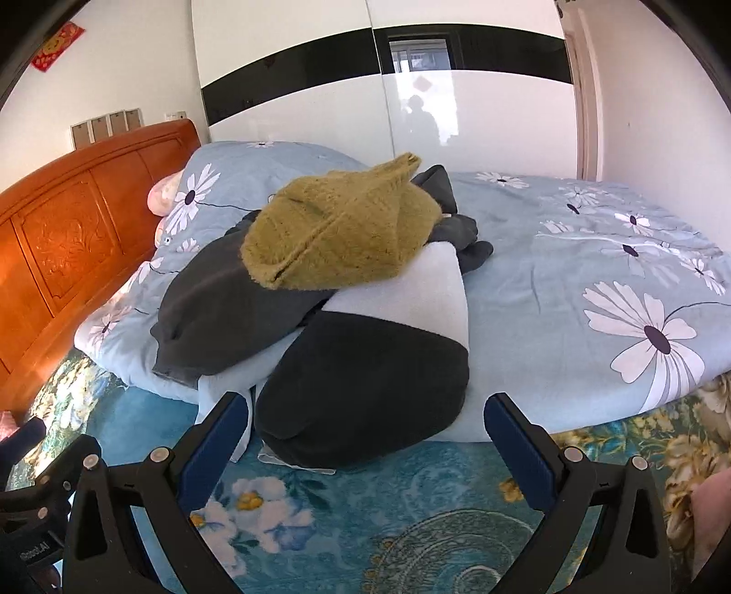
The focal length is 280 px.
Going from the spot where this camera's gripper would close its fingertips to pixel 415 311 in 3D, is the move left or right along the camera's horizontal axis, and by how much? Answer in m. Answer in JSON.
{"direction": "right", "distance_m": 0.041}

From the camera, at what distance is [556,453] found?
0.061m

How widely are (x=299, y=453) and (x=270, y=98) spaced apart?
5.449 ft

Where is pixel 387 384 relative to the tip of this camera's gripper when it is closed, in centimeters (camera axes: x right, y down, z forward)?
(1.7, 1.9, 8.6)

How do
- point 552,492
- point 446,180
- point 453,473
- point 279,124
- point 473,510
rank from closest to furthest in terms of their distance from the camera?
point 552,492 < point 473,510 < point 453,473 < point 446,180 < point 279,124

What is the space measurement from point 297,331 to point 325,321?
3.5 centimetres

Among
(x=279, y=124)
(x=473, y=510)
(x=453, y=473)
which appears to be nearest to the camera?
(x=473, y=510)

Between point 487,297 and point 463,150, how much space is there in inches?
47.35

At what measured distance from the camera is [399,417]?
21.6 cm

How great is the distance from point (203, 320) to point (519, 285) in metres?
0.382

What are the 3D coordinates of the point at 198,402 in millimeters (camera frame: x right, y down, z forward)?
(-216, 115, 305)

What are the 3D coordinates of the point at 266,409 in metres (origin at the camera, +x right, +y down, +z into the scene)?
(-0.088, 0.086, 0.229)

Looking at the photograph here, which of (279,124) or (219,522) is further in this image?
(279,124)

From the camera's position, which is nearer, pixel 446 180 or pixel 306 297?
pixel 306 297

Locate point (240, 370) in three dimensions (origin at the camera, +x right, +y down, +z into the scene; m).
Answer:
(-0.122, 0.057, 0.254)

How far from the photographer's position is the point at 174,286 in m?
0.271

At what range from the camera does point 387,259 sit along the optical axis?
0.200 m

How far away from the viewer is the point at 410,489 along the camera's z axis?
0.689 feet

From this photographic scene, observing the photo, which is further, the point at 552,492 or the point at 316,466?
the point at 316,466

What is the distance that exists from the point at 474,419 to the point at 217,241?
0.317 meters

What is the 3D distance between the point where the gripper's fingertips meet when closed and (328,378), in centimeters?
9.5

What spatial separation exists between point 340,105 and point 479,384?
1.458 meters

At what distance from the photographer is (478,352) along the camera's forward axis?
263 millimetres

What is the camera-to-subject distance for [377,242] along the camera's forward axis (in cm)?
19.8

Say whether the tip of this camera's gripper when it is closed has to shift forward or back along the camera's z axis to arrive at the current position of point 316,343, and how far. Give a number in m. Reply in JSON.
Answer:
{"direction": "forward", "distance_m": 0.096}

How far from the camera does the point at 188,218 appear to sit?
0.685 metres

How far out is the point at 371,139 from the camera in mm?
1229
